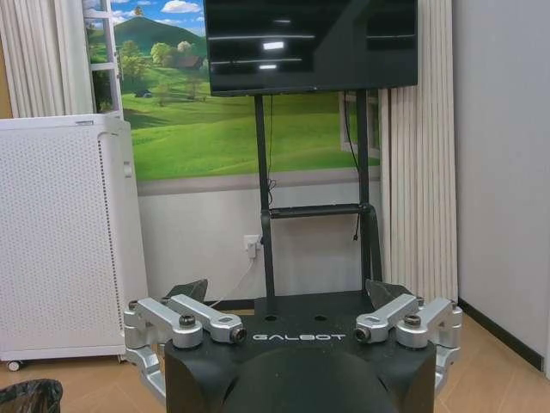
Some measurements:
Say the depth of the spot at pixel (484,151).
Approximately 4.9 ft.

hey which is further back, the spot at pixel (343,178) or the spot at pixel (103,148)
The spot at pixel (343,178) is deeper.

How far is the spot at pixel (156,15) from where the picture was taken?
Maybe 5.7 ft.

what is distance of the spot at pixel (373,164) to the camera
6.0 ft from the camera.

